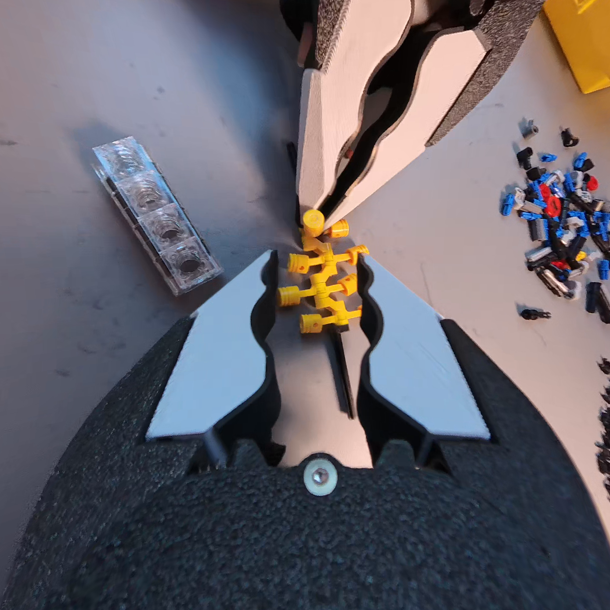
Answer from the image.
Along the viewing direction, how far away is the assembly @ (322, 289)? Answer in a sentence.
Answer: Looking through the camera, the assembly @ (322, 289) is about 0.149 m away.
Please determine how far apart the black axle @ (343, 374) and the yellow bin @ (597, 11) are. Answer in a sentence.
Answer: The 3D distance between the black axle @ (343, 374) and the yellow bin @ (597, 11) comes to 0.337 m.
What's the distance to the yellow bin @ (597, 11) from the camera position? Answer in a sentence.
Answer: From the viewpoint of this photo, the yellow bin @ (597, 11) is 0.203 m away.
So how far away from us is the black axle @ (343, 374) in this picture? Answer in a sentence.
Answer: In camera coordinates, the black axle @ (343, 374) has a depth of 0.157 m.
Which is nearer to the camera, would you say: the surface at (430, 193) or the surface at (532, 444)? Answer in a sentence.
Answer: In the depth comparison of the surface at (430, 193) and the surface at (532, 444), the closer one is the surface at (532, 444).
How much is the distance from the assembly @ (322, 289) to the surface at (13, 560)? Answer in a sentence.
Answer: Taking depth into account, the assembly @ (322, 289) and the surface at (13, 560) are 0.153 m apart.
